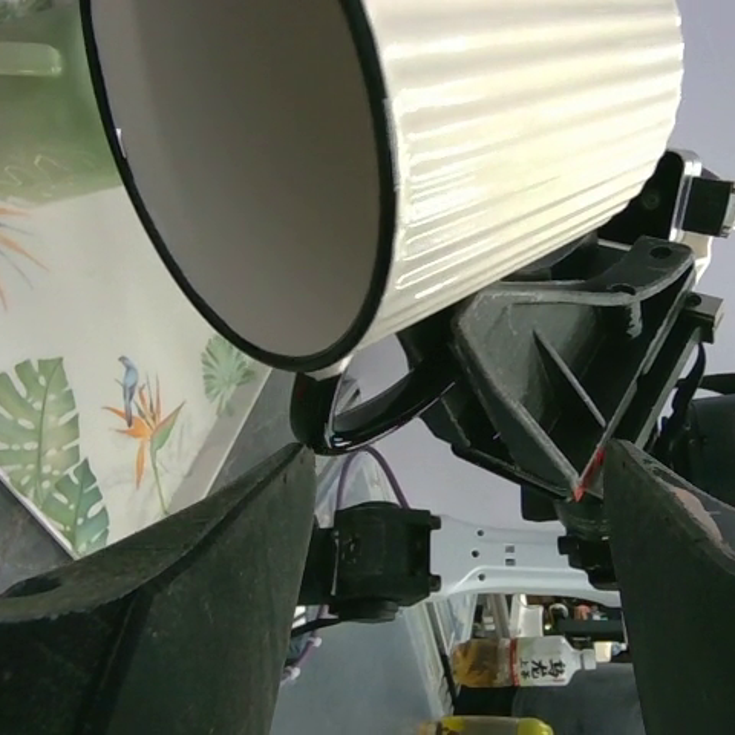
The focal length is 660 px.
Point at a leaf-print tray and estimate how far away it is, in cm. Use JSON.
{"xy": [22, 307], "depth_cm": 35.2}
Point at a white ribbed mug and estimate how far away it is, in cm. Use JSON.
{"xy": [464, 161], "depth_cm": 9.7}
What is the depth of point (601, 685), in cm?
106.3
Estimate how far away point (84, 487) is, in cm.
38.0
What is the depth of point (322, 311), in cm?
13.1
